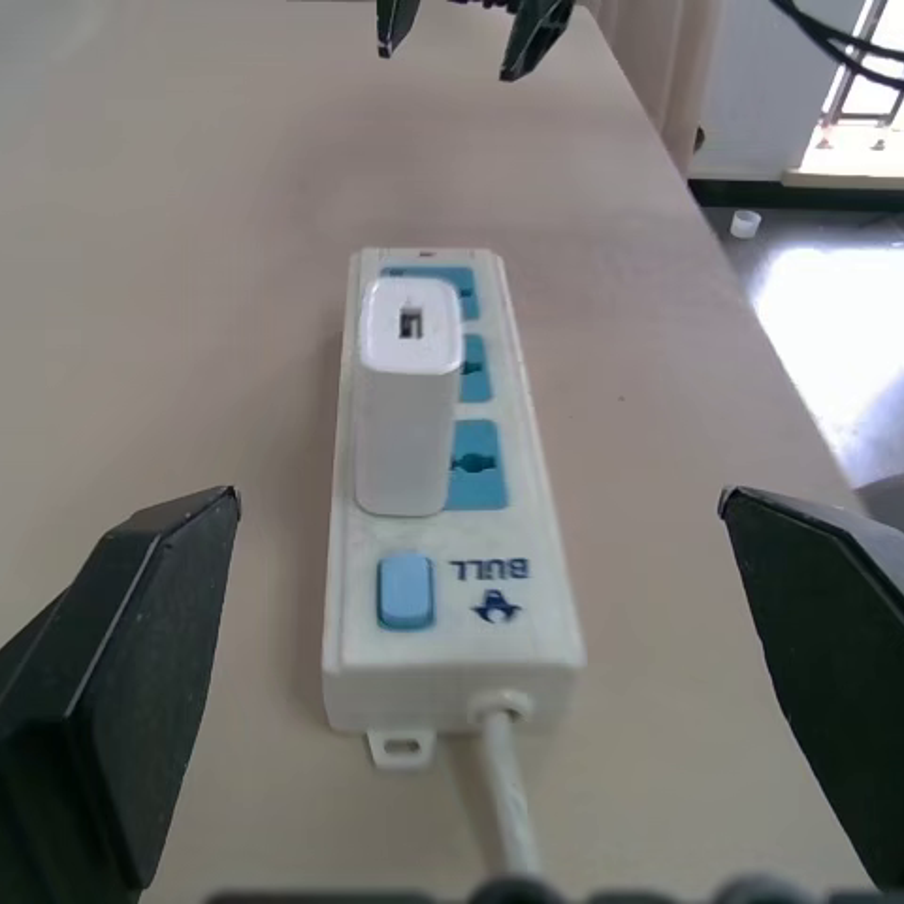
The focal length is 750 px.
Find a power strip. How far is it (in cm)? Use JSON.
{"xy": [454, 639], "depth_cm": 16.1}
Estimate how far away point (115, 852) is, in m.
0.067
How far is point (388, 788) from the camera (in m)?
0.175
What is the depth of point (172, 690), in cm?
7.6
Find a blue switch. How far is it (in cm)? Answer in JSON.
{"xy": [403, 573], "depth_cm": 16.8}
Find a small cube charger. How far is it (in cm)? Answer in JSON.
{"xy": [409, 334], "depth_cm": 16.0}
